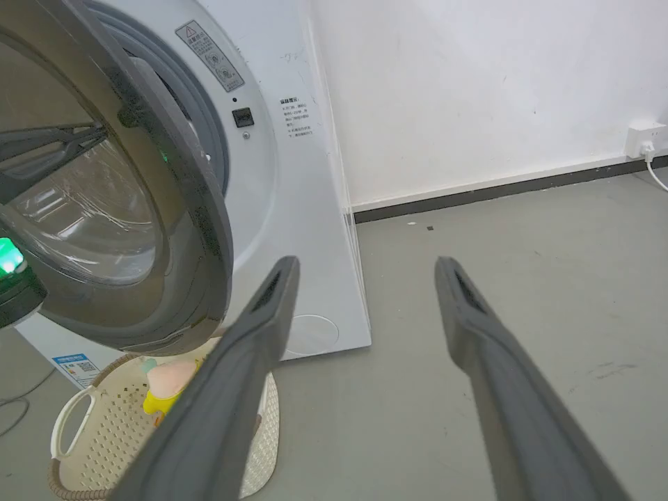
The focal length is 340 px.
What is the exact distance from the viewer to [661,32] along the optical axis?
2.560ft

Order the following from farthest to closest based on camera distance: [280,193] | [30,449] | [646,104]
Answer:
[646,104], [30,449], [280,193]

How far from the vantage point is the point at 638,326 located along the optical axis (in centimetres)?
59.7

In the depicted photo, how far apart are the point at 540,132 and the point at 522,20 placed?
0.998 feet

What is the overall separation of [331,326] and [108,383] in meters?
0.392

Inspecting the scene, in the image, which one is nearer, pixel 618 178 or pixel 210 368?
pixel 210 368

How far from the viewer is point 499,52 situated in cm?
82.7

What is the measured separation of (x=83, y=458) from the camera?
51.6 cm

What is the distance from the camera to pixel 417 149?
3.183ft

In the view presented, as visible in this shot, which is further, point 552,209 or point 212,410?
point 552,209

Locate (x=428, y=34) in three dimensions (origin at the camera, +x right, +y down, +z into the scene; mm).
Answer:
(233, -532, 808)

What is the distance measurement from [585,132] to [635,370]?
72.6 centimetres

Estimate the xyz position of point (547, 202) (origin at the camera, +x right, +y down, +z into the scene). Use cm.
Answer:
(65.7, -14.6, 98.9)

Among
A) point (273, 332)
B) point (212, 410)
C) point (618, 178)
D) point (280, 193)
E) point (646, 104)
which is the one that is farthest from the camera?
point (618, 178)

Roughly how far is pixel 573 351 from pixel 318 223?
52.8cm

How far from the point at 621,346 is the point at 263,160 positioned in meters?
0.700

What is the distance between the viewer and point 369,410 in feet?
1.965

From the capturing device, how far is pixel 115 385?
60.9 cm

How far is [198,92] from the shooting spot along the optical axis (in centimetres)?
42.5

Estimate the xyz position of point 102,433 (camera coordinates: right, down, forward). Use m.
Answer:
(-0.374, 0.296, 0.565)

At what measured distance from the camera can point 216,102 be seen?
434 millimetres

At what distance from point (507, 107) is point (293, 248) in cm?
76.6

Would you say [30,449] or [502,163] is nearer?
[30,449]
